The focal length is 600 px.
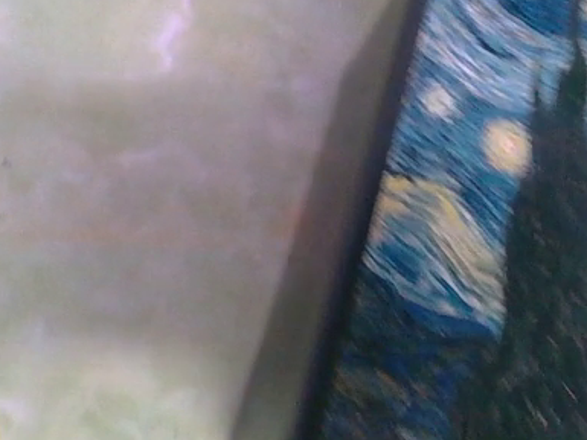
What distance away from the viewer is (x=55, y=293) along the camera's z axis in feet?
0.645

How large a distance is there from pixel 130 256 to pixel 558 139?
140 mm

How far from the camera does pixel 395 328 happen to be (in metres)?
0.131

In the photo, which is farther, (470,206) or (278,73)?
(278,73)

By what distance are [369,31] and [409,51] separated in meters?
0.112

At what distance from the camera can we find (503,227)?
0.146 metres

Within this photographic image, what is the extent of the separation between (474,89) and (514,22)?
2.8 centimetres

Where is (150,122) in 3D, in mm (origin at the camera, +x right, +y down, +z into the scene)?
(-54, -37, 224)

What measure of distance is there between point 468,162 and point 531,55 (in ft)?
0.137

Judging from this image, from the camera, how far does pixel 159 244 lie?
21.0cm

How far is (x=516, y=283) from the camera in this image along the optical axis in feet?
0.466

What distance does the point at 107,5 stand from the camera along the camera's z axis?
235 millimetres

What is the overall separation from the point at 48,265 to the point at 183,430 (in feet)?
0.232

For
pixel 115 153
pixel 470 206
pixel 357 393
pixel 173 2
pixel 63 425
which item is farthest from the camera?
pixel 173 2

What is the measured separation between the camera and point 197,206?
21.8 centimetres

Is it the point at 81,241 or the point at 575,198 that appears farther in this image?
the point at 81,241

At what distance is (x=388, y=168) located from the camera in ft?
0.469

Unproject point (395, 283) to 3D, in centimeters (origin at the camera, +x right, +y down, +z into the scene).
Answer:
(2.3, 1.4, 13.4)

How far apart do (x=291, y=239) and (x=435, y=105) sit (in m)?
0.089

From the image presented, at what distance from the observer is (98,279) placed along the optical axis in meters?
0.201

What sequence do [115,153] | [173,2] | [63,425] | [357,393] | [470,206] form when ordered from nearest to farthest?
[357,393] < [470,206] < [63,425] < [115,153] < [173,2]

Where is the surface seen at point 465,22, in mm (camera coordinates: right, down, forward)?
(47, -54, 164)

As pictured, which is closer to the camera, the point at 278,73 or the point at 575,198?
the point at 575,198
